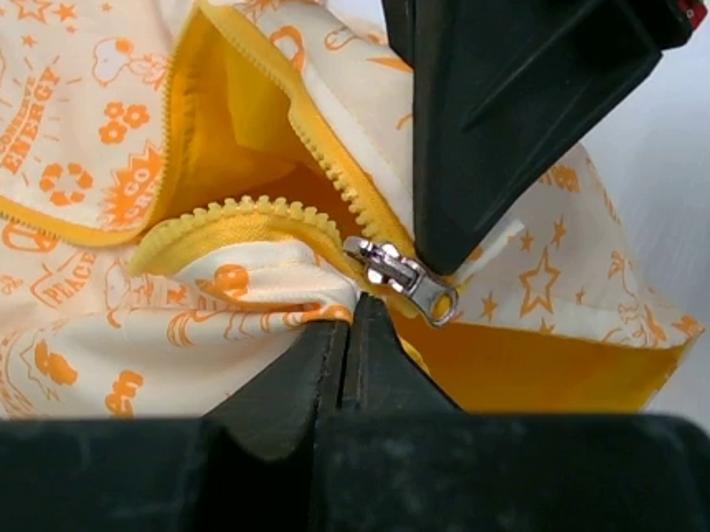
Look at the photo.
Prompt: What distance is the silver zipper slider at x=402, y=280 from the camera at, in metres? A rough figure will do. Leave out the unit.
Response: 0.16

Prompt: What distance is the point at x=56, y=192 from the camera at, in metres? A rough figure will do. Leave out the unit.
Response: 0.43

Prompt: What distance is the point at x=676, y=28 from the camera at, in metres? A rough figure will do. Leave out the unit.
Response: 0.16

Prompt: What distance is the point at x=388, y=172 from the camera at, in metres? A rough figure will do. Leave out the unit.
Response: 0.17

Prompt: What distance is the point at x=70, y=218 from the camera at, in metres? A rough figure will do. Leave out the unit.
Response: 0.43

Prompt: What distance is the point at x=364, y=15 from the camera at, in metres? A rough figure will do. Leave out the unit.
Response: 0.47

